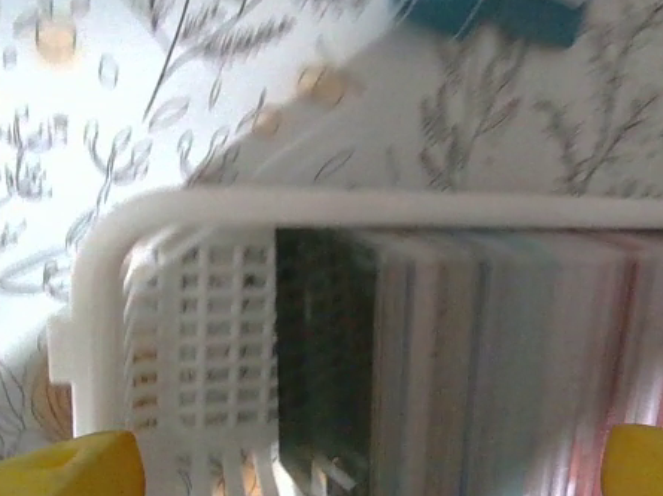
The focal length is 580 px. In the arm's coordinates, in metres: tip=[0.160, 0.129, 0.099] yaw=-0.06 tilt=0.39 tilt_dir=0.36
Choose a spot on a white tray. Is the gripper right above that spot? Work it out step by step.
White tray: pixel (170, 325)
Spot straight below the gripper: (266, 283)
Error right in the image ≈ -0.027 m
Error up in the image ≈ -0.010 m
Image right, in the arm's axes = (cos(yaw), sin(yaw)) = (cos(-0.06), sin(-0.06)) = (0.998, -0.060)
Image up, in the arm's axes = (-sin(yaw), cos(yaw)) = (0.060, 0.998)
Move = error right * image right + error up * image up = -0.027 * (0.998, -0.060) + (-0.010) * (0.060, 0.998) = (-0.028, -0.008) m
New position = tip + move = (0.160, 0.129) + (-0.028, -0.008) = (0.132, 0.121) m
Distance to move = sqrt((-0.028)^2 + (-0.008)^2) = 0.029 m
Lined up (within 0.02 m)? 0.029 >= 0.02, so no
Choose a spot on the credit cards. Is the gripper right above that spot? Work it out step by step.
Credit cards: pixel (526, 385)
Spot straight below the gripper: (266, 283)
Error right in the image ≈ 0.052 m
Error up in the image ≈ -0.015 m
Image right, in the arm's axes = (cos(yaw), sin(yaw)) = (cos(-0.06), sin(-0.06)) = (0.998, -0.060)
Image up, in the arm's axes = (-sin(yaw), cos(yaw)) = (0.060, 0.998)
Move = error right * image right + error up * image up = 0.052 * (0.998, -0.060) + (-0.015) * (0.060, 0.998) = (0.051, -0.018) m
New position = tip + move = (0.160, 0.129) + (0.051, -0.018) = (0.211, 0.111) m
Distance to move = sqrt(0.051^2 + (-0.018)^2) = 0.054 m
Lined up (within 0.02 m)? 0.054 >= 0.02, so no
